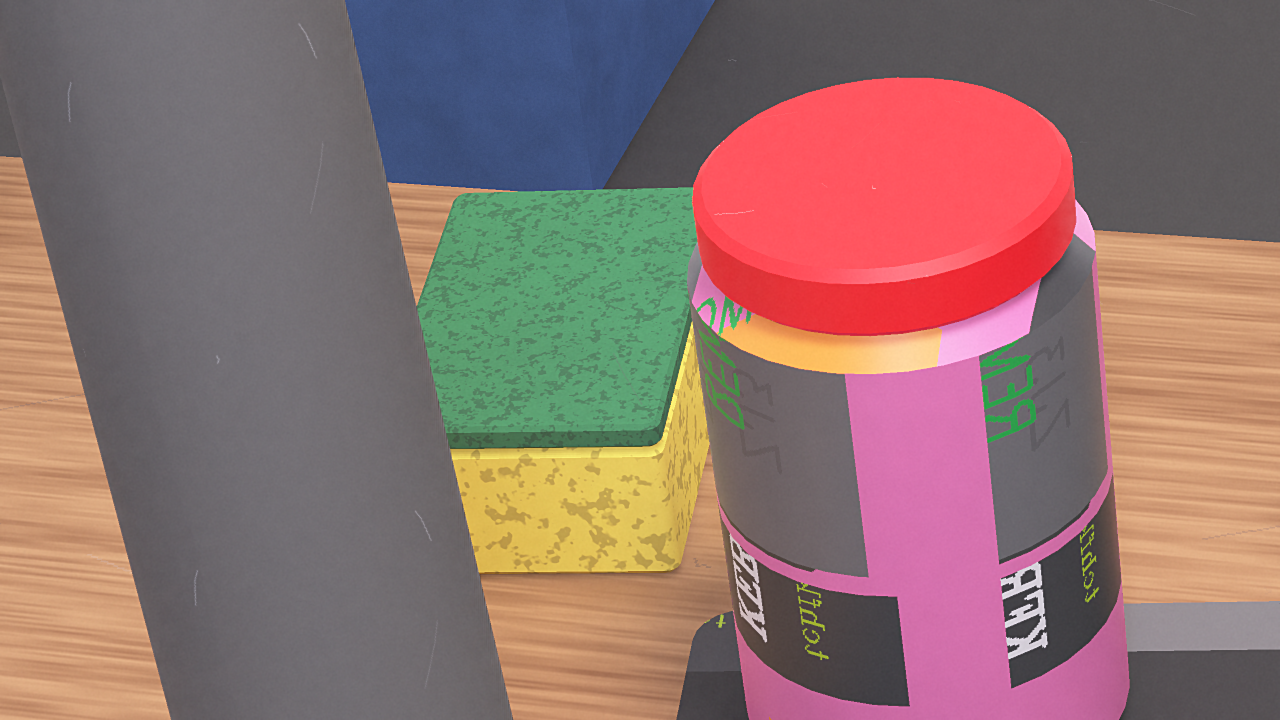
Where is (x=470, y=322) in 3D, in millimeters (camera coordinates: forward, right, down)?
(976, -38, -8)

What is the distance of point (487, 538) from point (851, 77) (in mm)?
1787

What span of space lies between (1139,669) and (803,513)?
108 mm

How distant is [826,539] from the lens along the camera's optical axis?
0.837 metres

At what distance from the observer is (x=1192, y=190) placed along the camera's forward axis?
2.565 m

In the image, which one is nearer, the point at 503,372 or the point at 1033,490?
the point at 1033,490

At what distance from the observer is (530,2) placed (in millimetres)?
2562

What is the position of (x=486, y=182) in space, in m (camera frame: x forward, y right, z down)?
(2.648, -0.093, -0.108)

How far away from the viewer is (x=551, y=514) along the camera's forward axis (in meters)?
0.951

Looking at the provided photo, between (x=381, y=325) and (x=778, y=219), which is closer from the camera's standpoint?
(x=381, y=325)

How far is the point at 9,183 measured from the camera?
113.5 cm

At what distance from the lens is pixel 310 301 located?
0.558 meters

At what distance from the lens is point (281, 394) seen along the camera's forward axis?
560 mm

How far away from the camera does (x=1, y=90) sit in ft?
9.336

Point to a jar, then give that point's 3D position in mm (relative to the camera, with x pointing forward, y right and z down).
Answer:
(909,410), at (815, 50, 9)

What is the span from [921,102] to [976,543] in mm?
88

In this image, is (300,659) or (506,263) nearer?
(300,659)

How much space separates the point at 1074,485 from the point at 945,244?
6.4cm
